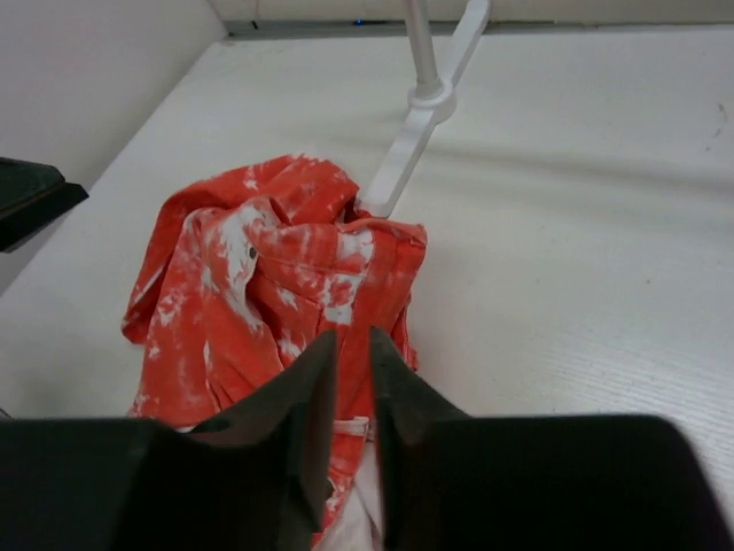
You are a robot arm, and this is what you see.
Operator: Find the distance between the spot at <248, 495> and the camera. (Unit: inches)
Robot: 2.1 in
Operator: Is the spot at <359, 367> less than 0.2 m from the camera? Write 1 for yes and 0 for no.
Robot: 0
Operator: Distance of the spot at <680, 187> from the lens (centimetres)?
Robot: 40.4 cm
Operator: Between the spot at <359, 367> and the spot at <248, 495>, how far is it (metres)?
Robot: 0.255 m
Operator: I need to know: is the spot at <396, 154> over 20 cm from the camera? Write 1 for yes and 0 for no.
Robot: 1
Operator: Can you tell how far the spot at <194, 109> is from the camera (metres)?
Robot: 0.754 m
